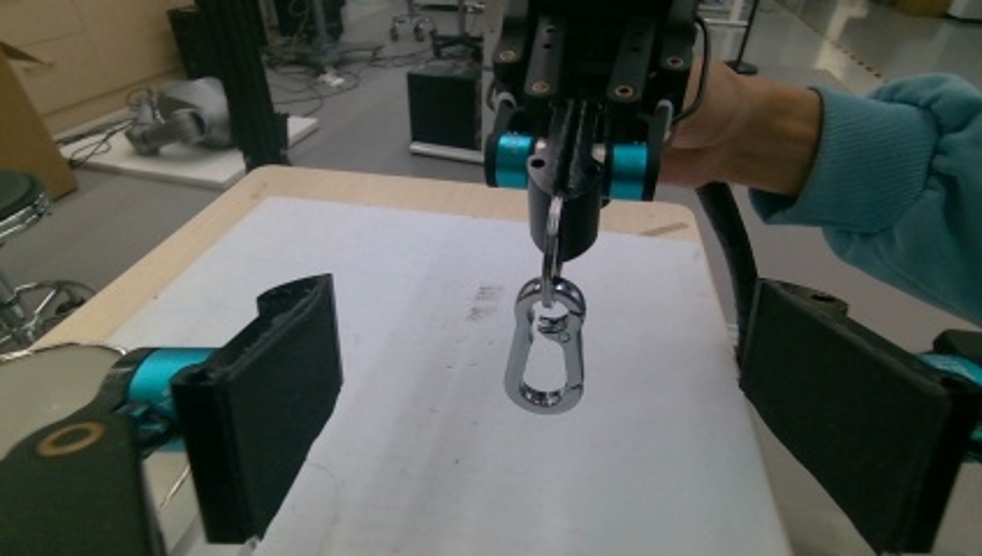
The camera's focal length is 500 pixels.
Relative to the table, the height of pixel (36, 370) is 97 mm.
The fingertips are 221 mm off the table.
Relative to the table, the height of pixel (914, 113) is 221 mm.
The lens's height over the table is 296 mm.
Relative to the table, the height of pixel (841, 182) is 193 mm.
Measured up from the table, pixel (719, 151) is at 203 mm.
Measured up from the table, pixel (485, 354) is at 0 mm.
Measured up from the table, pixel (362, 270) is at 0 mm.
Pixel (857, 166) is 200 mm above the table.
